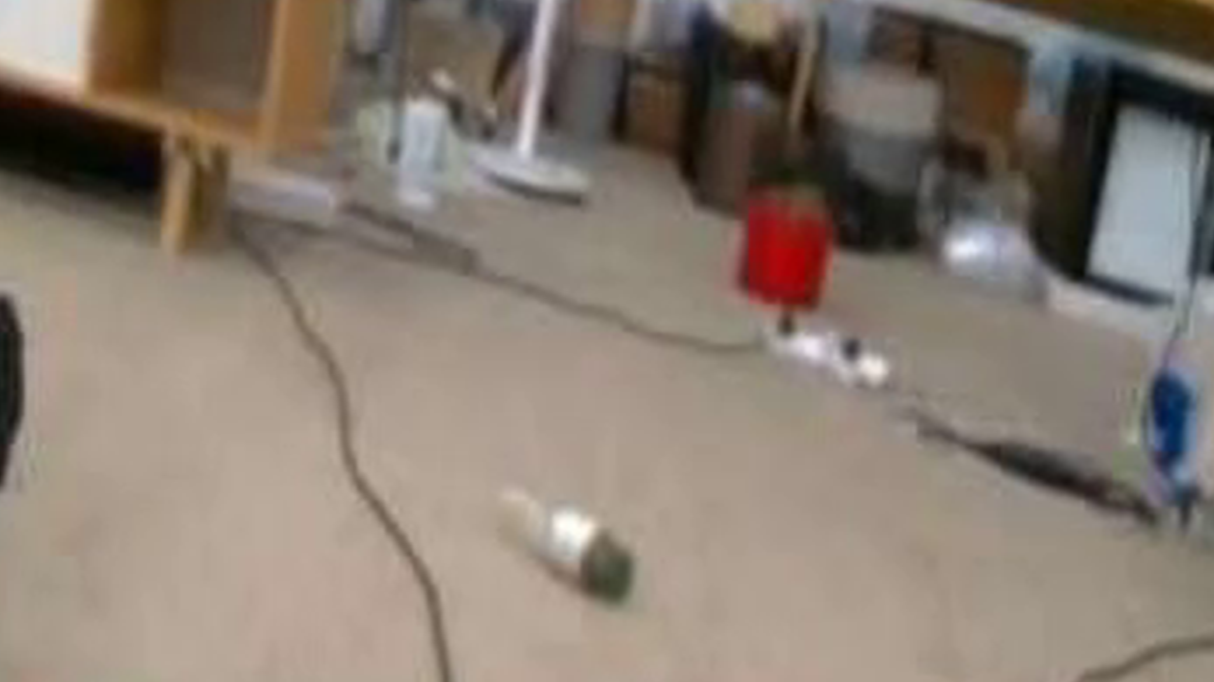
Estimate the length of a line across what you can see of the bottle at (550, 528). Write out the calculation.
Actual size ≈ 16.2 cm
Edge pixels: (504, 494), (628, 586)
Size in the image = √((628 - 504)² + (586 - 494)²) = 154 px
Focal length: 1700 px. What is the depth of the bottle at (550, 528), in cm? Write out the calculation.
Depth = focal length × actual size / size in the image = 1700 × 16.2 / 154 = 178.8 cm
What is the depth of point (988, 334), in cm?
366.4
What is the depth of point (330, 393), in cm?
209.6
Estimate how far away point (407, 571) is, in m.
1.655
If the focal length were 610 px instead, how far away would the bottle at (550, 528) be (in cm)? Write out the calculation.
Depth = focal length × actual size / size in the image = 610 × 16.2 / 154 = 64.2 cm
